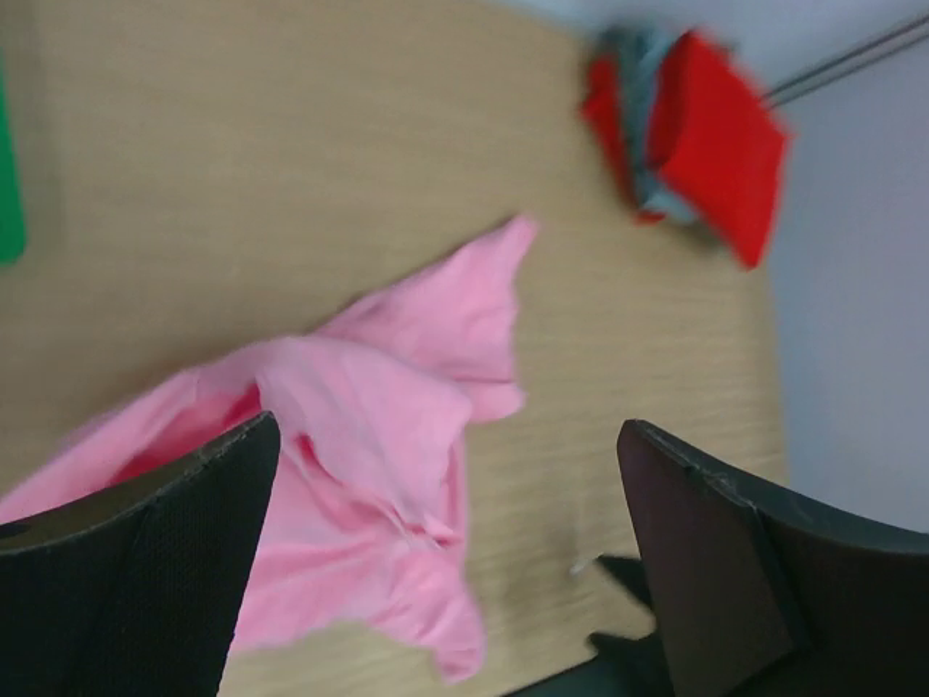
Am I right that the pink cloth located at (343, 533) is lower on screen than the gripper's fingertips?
Yes.

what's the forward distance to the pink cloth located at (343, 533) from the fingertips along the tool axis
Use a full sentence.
The forward distance from the fingertips along the tool axis to the pink cloth located at (343, 533) is 0.091 m.

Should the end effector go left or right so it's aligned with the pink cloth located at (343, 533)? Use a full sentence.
Relative to my fingers, the pink cloth located at (343, 533) is on my left.

